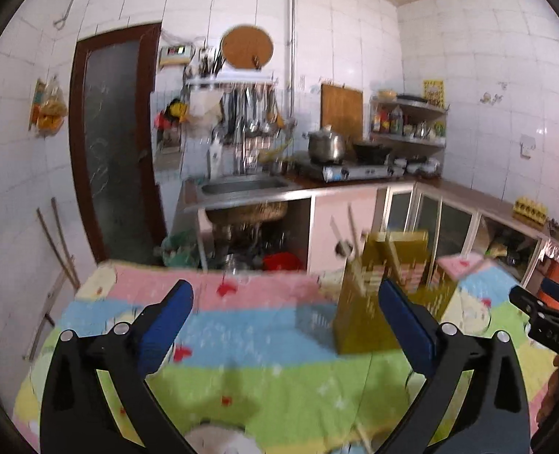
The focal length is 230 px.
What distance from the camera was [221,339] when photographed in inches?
12.33

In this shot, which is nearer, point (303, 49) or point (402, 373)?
point (402, 373)

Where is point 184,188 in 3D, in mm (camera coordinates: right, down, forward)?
(-521, -205, 1155)

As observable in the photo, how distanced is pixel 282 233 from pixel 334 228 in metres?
0.360

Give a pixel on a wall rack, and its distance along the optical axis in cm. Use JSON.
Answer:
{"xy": [248, 109], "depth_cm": 129.8}

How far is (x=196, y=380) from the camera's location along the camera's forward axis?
9.54 inches

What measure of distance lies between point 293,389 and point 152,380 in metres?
0.195

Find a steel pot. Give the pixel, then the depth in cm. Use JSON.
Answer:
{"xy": [327, 144], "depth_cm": 127.1}

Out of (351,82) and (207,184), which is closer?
(207,184)

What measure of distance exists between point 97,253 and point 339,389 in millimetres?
1789

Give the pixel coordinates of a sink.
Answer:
(244,186)

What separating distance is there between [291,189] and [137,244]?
1173 mm

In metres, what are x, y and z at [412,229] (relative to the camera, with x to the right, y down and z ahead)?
(1.029, 0.025, 1.553)

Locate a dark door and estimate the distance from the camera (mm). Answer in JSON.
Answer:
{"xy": [112, 142], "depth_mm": 1101}

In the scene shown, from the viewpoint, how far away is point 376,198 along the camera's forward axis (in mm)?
1426

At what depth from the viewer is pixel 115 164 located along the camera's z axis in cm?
116.2

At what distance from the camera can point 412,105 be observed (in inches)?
58.76

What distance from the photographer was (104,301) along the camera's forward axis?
0.338 metres

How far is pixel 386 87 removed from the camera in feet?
5.670

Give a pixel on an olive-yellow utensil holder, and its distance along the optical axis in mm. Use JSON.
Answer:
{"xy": [373, 308], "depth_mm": 243}

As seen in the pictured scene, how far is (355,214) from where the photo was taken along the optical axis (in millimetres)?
1398

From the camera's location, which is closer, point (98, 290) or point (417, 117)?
point (98, 290)
